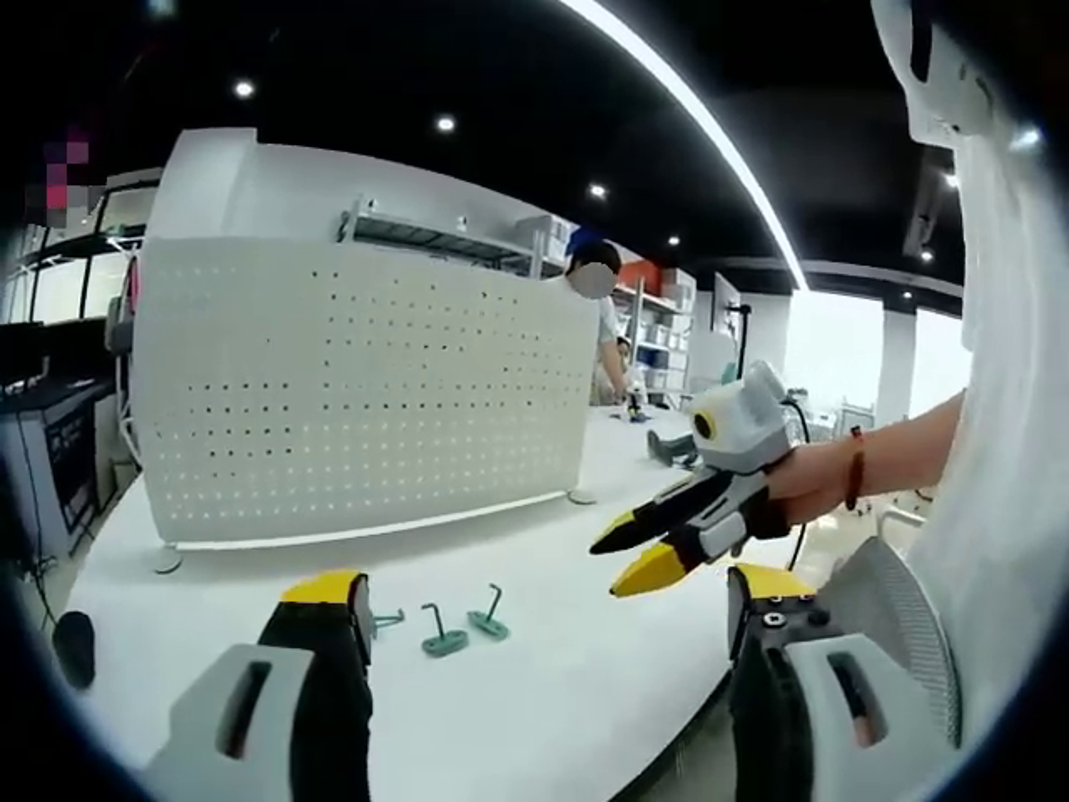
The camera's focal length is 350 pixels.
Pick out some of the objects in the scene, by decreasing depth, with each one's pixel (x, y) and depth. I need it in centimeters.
1. white storage box: [678, 286], 480.3 cm
2. white storage box: [655, 378], 437.6 cm
3. white storage box: [557, 231], 298.7 cm
4. white pegboard: [281, 388], 32.4 cm
5. green metal hook: [485, 622], 29.9 cm
6. green metal hook: [445, 644], 25.9 cm

